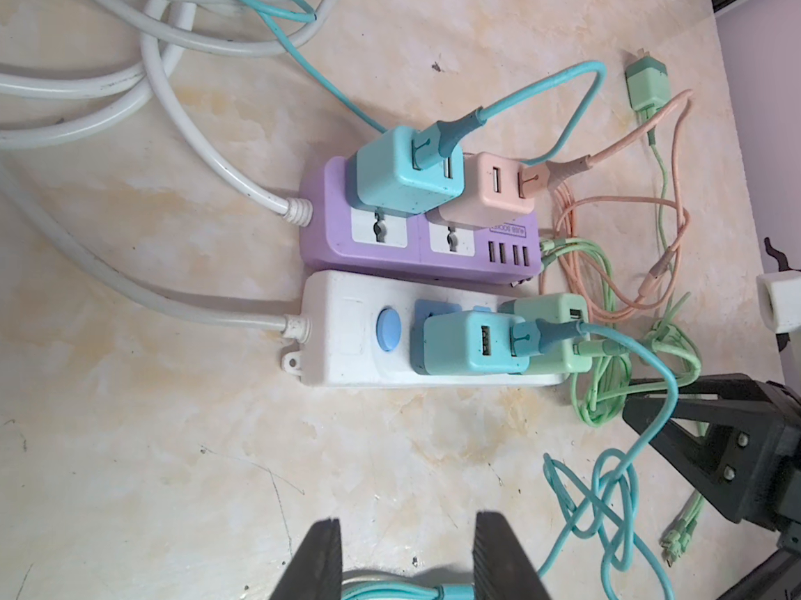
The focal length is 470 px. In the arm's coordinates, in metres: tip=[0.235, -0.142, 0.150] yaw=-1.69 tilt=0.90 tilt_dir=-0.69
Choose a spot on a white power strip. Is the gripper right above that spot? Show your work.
White power strip: pixel (339, 358)
Spot straight below the gripper: (220, 475)
Gap right in the image ~ 0.042 m
Gap up in the image ~ 0.048 m
Image right, in the arm's axes = (cos(yaw), sin(yaw)) = (cos(-1.69), sin(-1.69)) = (-0.119, -0.993)
Image up, in the arm's axes = (-sin(yaw), cos(yaw)) = (0.993, -0.119)
Move = gap right * image right + gap up * image up = 0.042 * (-0.119, -0.993) + 0.048 * (0.993, -0.119) = (0.043, -0.047) m
Goal = tip + move = (0.235, -0.142) + (0.043, -0.047) = (0.278, -0.189) m
Distance to move = sqrt(0.043**2 + (-0.047)**2) = 0.064 m
Lined up (within 0.02 m)? 0.064 >= 0.02, so no
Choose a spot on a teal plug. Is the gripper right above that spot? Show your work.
Teal plug: pixel (464, 340)
Spot straight below the gripper: (220, 475)
Gap right in the image ~ 0.081 m
Gap up in the image ~ 0.053 m
Image right, in the arm's axes = (cos(yaw), sin(yaw)) = (cos(-1.69), sin(-1.69)) = (-0.119, -0.993)
Image up, in the arm's axes = (-sin(yaw), cos(yaw)) = (0.993, -0.119)
Move = gap right * image right + gap up * image up = 0.081 * (-0.119, -0.993) + 0.053 * (0.993, -0.119) = (0.043, -0.087) m
Goal = tip + move = (0.235, -0.142) + (0.043, -0.087) = (0.278, -0.229) m
Distance to move = sqrt(0.043**2 + (-0.087)**2) = 0.097 m
Lined up (within 0.02 m)? 0.097 >= 0.02, so no
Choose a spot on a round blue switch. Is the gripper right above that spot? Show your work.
Round blue switch: pixel (391, 326)
Spot straight below the gripper: (220, 475)
Gap right in the image ~ 0.068 m
Gap up in the image ~ 0.064 m
Image right, in the arm's axes = (cos(yaw), sin(yaw)) = (cos(-1.69), sin(-1.69)) = (-0.119, -0.993)
Image up, in the arm's axes = (-sin(yaw), cos(yaw)) = (0.993, -0.119)
Move = gap right * image right + gap up * image up = 0.068 * (-0.119, -0.993) + 0.064 * (0.993, -0.119) = (0.055, -0.075) m
Goal = tip + move = (0.235, -0.142) + (0.055, -0.075) = (0.290, -0.217) m
Distance to move = sqrt(0.055**2 + (-0.075)**2) = 0.093 m
Lined up (within 0.02 m)? 0.093 >= 0.02, so no
